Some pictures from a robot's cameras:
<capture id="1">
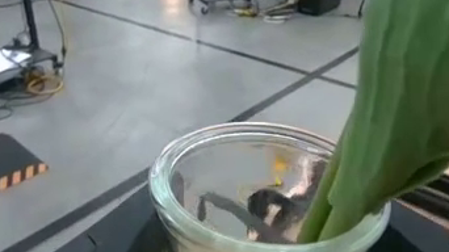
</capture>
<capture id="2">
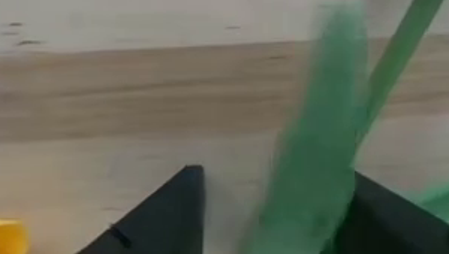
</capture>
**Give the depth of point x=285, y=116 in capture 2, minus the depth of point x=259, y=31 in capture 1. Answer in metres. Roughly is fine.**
-3.9

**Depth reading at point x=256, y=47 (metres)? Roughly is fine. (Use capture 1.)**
3.6

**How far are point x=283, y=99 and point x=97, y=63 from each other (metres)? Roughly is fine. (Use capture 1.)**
1.4

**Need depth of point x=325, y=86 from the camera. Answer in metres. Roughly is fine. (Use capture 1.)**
3.0

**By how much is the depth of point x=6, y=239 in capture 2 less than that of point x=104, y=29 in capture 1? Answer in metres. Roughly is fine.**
3.8

